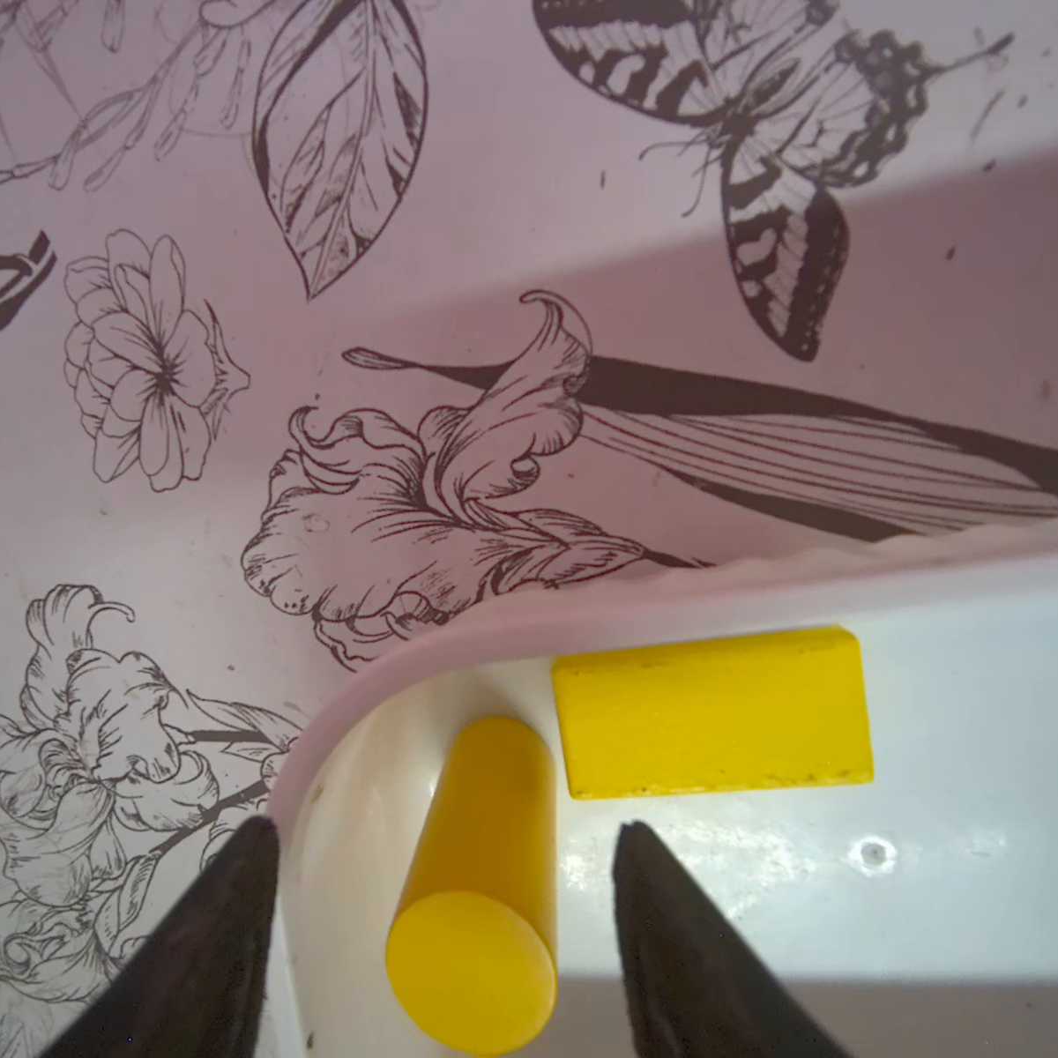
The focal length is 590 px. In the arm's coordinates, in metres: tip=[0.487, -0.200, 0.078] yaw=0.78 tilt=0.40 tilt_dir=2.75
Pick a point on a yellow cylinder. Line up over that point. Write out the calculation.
Yellow cylinder: at (470, 949)
Spot straight below the gripper: (485, 714)
Gap right in the picture ≈ 0.002 m
Gap up in the picture ≈ -0.019 m
Picture right, in the arm's axes = (cos(yaw), sin(yaw)) = (cos(0.78), sin(0.78)) = (0.711, 0.703)
Picture up, in the arm's axes = (-sin(yaw), cos(yaw)) = (-0.703, 0.711)
Move = gap right × picture right + gap up × picture up = 0.002 × (0.711, 0.703) + (-0.019) × (-0.703, 0.711) = (0.015, -0.012) m
Goal = tip + move = (0.487, -0.200) + (0.015, -0.012) = (0.502, -0.212) m
Length of the move = √(0.015² + (-0.012)²) = 0.019 m
Lined up already (within 0.02 m)? 0.019 < 0.02, so yes
